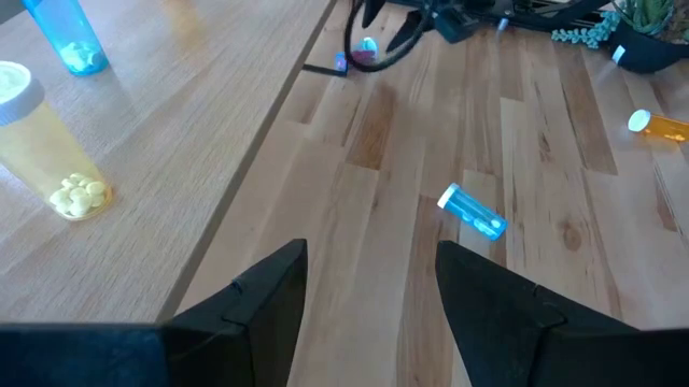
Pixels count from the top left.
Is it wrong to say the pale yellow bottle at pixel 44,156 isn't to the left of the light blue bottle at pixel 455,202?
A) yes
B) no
A
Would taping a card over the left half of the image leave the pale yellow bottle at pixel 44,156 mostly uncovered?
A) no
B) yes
A
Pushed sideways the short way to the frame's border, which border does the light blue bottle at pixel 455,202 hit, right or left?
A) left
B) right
B
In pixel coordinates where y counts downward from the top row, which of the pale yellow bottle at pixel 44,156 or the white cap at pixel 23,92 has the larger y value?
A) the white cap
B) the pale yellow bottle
B
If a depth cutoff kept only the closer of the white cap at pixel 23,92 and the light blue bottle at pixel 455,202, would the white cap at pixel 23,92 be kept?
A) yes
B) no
A
